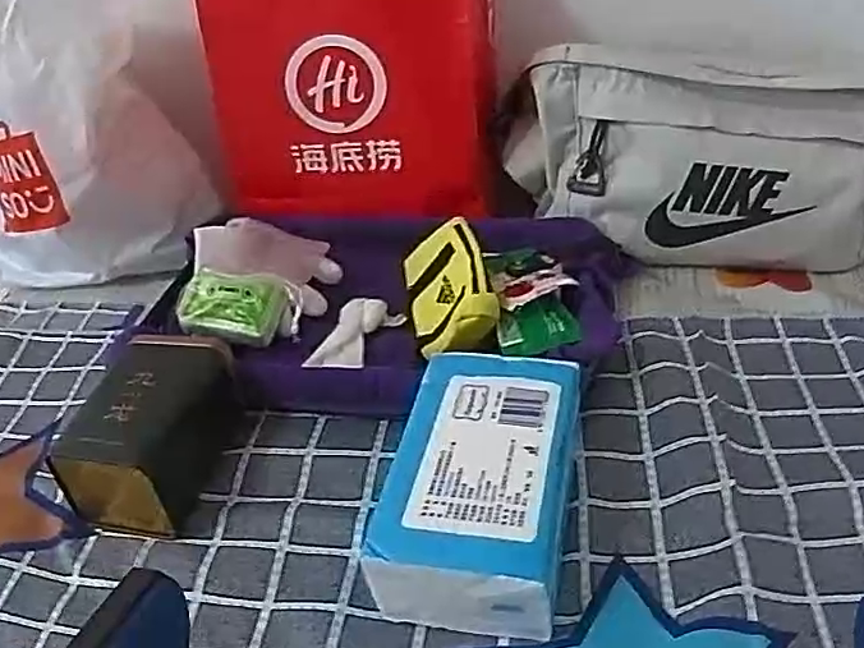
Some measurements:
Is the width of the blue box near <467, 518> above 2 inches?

yep

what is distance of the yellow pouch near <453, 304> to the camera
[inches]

It's 21.7 inches away.

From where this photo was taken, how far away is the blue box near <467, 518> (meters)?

It's roughly 0.370 meters from the lens.

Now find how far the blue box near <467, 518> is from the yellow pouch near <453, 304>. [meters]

I get 0.214 meters.

